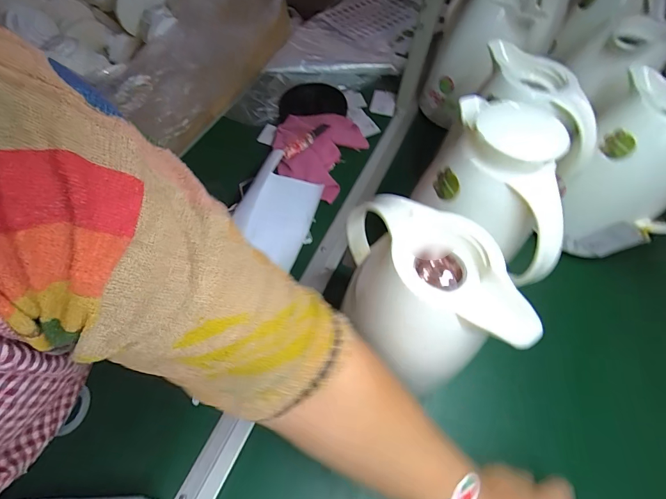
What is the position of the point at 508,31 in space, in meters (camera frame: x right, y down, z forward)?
(0.311, -0.388, 0.639)

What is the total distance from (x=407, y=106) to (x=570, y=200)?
39.1 centimetres

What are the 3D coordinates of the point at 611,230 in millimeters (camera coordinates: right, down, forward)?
(405, -29, 551)

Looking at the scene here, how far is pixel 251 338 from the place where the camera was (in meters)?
0.223

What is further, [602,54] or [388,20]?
[388,20]

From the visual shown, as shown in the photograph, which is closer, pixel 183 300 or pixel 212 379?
pixel 183 300

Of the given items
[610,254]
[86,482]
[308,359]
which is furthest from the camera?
[610,254]

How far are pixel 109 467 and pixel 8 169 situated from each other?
41.4cm

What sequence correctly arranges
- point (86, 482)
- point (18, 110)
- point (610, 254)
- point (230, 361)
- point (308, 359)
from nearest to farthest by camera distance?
point (18, 110) → point (230, 361) → point (308, 359) → point (86, 482) → point (610, 254)

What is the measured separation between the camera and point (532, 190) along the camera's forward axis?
0.370 m

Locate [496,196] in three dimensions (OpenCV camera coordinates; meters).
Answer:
(0.171, -0.057, 0.389)

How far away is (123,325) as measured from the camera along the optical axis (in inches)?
7.08

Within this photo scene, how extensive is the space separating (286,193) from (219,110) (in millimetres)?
271

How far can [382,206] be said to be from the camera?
35.7 centimetres

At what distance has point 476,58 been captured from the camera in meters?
0.634

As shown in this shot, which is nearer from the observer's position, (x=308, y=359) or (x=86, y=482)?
(x=308, y=359)

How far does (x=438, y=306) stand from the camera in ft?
0.974

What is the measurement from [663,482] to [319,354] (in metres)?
0.532

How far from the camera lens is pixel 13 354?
17.4cm

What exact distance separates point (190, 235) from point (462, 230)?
0.240 meters

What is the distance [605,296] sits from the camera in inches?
23.23

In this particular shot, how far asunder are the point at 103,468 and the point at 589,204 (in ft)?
2.328

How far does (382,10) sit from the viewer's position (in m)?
0.978
